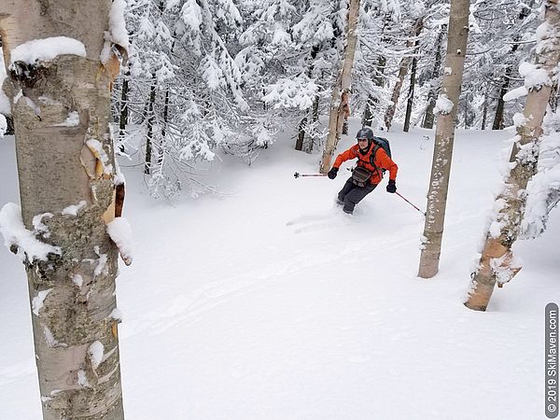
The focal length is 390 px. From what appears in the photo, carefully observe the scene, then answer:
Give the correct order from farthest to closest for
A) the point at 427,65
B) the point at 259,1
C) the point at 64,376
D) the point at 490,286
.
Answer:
the point at 427,65 → the point at 259,1 → the point at 490,286 → the point at 64,376

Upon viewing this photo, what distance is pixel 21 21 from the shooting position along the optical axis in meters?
1.06

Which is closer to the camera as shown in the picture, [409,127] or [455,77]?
[455,77]

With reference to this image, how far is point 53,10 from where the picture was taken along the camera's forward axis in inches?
41.5

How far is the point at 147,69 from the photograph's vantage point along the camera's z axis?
34.7 ft

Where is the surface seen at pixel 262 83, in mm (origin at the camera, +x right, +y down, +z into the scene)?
(-615, -4501, 13875)

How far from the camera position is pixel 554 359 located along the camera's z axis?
3.53 m

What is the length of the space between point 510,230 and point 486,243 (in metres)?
0.31

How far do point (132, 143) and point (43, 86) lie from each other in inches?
566

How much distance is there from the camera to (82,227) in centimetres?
124

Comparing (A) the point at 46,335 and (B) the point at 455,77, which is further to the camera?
(B) the point at 455,77

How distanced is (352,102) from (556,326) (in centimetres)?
1255

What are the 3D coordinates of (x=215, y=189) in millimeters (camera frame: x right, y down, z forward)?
(-2032, -658, 12211)

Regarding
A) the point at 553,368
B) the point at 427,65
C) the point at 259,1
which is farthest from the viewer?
the point at 427,65

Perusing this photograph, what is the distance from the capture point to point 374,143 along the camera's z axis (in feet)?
28.2

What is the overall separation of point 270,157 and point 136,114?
482 centimetres

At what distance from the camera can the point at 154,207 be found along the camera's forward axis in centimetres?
1133

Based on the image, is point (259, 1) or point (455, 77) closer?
point (455, 77)

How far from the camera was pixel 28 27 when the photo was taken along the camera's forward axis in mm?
1062

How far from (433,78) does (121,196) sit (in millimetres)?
21601

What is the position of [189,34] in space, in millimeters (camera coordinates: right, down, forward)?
(-2624, -5073, 11242)

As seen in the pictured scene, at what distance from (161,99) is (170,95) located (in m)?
0.47

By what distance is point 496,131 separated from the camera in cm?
1767
